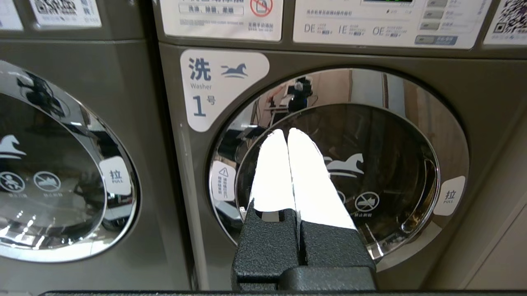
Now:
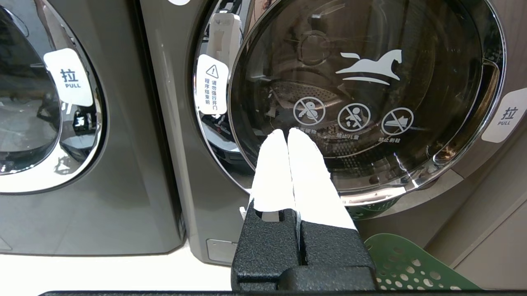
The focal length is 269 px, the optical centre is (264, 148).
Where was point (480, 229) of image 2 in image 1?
[457, 281]
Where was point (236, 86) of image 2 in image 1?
[241, 180]
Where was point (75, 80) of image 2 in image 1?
[119, 177]
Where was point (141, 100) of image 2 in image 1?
[167, 186]
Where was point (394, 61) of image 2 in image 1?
[358, 161]
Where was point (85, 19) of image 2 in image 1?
[132, 138]
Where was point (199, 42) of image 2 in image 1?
[214, 153]
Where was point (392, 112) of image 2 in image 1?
[362, 195]
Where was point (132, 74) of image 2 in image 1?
[162, 169]
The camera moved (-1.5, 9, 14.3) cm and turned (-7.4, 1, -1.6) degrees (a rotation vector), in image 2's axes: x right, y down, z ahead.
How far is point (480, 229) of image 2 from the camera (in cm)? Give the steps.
In image 1: (457, 281)
Lens distortion: small
Corrected for the turn = (457, 281) rotated by (7.4, -1, 1.6) degrees = (437, 244)
Shift in x = 437 - 480 = -43 px
Pixels from centre = 437 - 264 = 173 px
Depth = (focal length · move right - pixels from centre · move ahead) / shift = (269 · (-1.5) - 173 · 14.3) / (-43) = (-403.5 - 2473.9) / (-43) = -2877.4 / (-43) = 66.9 cm
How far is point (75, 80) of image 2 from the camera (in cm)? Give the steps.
In image 1: (119, 177)
Lens distortion: small
Corrected for the turn = (119, 177) rotated by (7.4, -1, 1.6) degrees = (113, 138)
Shift in y = 138 - 80 = 58 px
Pixels from centre = 138 - 148 = -10 px
Depth = (focal length · move down - pixels from centre · move ahead) / shift = (269 · 9 - (-10) · 14.3) / 58 = (2421 - (-143)) / 58 = 2564 / 58 = 44.2 cm
